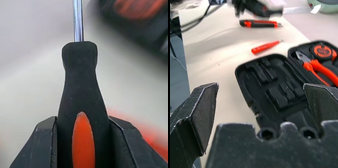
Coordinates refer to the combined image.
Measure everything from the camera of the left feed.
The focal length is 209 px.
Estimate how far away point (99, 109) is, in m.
0.082
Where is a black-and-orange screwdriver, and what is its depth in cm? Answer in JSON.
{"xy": [77, 145], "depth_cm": 7.6}
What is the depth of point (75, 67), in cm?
8.9
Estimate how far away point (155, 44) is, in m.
0.186
